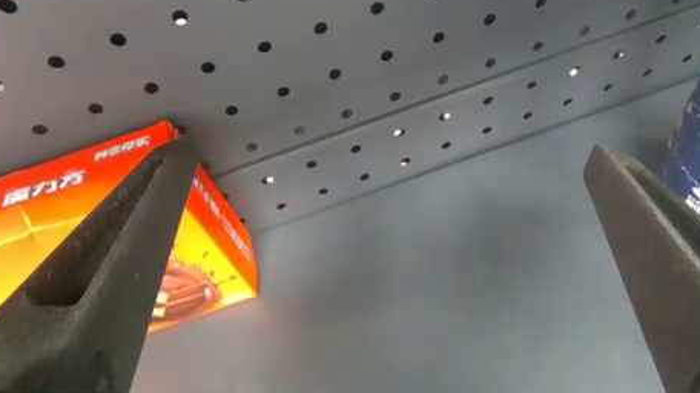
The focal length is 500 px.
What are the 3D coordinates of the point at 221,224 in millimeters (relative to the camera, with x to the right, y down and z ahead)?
(-59, 13, 236)

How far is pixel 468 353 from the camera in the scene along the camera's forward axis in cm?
23.4

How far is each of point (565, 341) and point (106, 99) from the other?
22.4cm

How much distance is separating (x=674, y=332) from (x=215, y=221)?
0.183 m

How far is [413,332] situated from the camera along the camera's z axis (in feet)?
0.803

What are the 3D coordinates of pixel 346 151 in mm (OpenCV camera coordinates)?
(-1, -24, 265)

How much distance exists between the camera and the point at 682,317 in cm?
9.0

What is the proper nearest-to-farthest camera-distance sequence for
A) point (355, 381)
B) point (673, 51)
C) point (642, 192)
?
point (642, 192)
point (355, 381)
point (673, 51)

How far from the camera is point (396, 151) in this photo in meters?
0.276

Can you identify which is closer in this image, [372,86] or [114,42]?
[114,42]

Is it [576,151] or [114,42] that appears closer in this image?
[114,42]

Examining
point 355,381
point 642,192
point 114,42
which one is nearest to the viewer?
point 642,192

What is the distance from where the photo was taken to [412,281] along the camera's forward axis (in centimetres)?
26.0

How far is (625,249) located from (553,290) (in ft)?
0.474

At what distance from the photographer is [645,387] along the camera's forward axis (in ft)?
0.698

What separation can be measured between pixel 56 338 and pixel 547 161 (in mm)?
267

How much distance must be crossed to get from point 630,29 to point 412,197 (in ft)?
0.467

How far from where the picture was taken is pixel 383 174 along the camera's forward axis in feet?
0.939

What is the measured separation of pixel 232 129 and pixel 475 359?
153 millimetres

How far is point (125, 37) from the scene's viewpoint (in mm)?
186

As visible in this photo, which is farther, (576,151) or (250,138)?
(576,151)

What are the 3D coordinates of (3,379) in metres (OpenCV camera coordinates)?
(-0.046, 0.025, 0.067)

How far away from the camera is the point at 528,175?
0.284 meters
